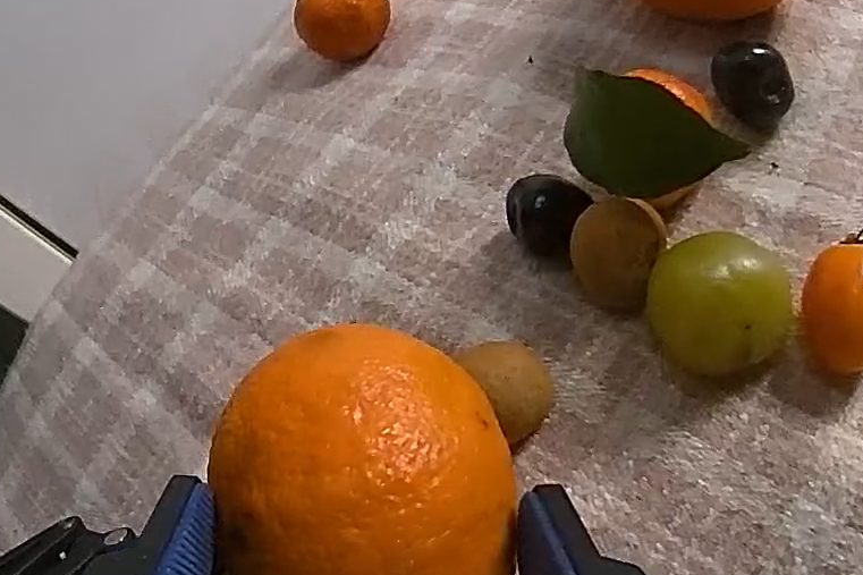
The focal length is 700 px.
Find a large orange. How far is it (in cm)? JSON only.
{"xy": [363, 485], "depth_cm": 10.6}
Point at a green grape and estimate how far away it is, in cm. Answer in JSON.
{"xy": [722, 302], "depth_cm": 13.5}
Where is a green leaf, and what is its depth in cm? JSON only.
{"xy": [634, 137], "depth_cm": 15.1}
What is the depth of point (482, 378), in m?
0.159
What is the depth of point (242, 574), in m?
0.115
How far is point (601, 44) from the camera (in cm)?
21.6
